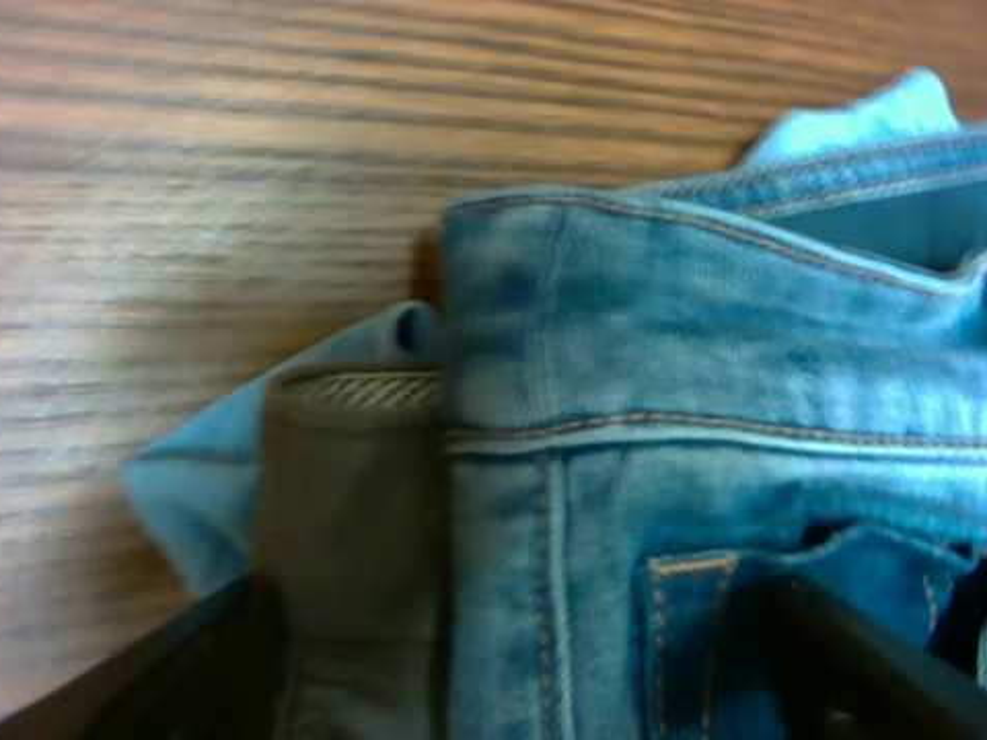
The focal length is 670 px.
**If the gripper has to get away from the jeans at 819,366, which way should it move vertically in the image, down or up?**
down

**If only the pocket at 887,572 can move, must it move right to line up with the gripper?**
no

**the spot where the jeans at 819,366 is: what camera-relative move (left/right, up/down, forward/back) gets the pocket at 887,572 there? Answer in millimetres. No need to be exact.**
left by 11 millimetres, then up by 32 millimetres, then back by 1 millimetre

